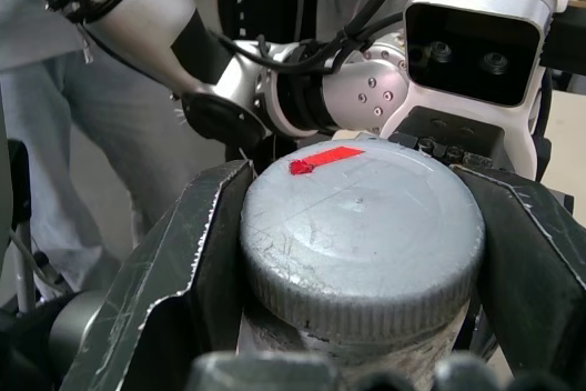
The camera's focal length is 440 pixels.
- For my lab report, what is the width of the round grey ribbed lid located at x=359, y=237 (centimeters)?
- Maybe 4.3 cm.
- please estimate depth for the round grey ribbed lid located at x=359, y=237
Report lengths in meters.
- I'd say 0.075 m.
